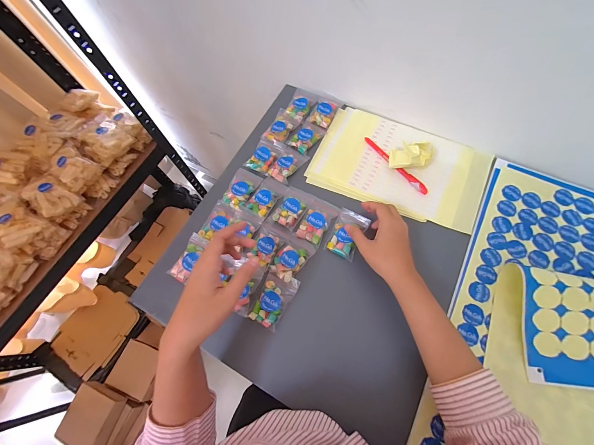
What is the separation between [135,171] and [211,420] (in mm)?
712

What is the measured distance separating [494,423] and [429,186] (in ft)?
1.075

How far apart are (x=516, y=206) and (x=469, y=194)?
0.072m

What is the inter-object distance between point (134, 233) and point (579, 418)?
5.099 feet

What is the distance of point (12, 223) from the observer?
61.4 cm

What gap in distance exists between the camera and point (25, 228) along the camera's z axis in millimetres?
624

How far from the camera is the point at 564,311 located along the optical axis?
345 millimetres

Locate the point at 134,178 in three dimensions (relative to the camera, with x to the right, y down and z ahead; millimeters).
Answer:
(-480, -129, 794)

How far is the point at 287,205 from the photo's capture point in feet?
1.452

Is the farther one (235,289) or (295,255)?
(295,255)

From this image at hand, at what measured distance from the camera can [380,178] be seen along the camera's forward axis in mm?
467

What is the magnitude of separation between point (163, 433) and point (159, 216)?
1201 millimetres

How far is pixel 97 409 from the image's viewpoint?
0.946 metres

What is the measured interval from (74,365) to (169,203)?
80.4 cm

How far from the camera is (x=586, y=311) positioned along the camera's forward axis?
0.339 meters

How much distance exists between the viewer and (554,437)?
12.42 inches

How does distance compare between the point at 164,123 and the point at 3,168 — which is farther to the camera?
the point at 164,123

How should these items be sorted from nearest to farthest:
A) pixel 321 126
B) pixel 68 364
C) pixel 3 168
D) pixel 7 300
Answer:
pixel 321 126 < pixel 7 300 < pixel 3 168 < pixel 68 364

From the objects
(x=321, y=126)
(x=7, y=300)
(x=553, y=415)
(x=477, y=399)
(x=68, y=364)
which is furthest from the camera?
(x=68, y=364)

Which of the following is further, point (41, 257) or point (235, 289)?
point (41, 257)

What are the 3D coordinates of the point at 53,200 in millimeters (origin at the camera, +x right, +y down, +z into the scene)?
(-594, -54, 655)

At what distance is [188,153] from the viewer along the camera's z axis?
52.94 inches

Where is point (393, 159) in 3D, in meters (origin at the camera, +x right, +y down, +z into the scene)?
(0.166, -0.108, 0.459)
